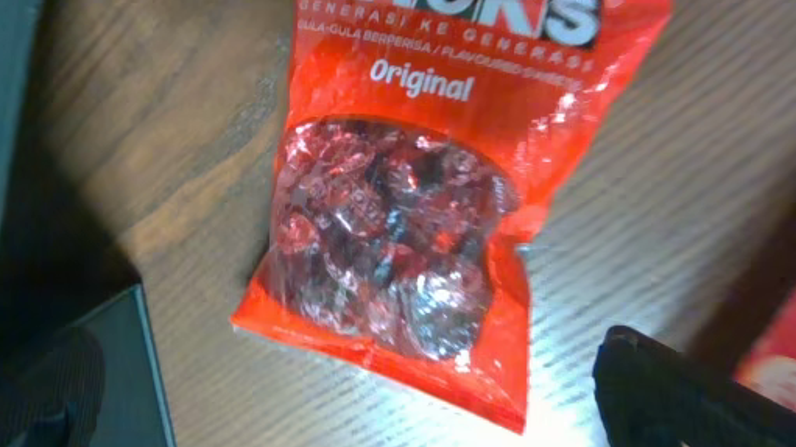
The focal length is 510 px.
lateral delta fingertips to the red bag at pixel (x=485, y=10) right by 4 centimetres
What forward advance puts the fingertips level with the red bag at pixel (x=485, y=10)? 8 centimetres
